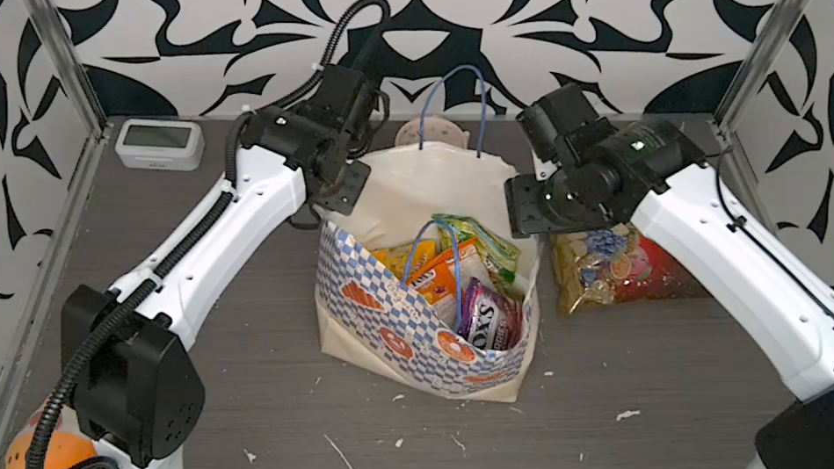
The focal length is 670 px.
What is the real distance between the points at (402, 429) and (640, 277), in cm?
40.0
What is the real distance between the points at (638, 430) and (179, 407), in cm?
63.1
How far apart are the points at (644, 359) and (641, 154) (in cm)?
51.7
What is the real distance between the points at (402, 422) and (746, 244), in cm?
53.4
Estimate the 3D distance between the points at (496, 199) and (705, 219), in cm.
42.1
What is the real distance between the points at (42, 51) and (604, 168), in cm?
97.1
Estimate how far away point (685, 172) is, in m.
0.529
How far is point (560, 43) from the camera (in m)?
1.161
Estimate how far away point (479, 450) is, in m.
0.858
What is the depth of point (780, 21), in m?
1.094
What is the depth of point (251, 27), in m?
1.135
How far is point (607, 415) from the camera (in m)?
0.882
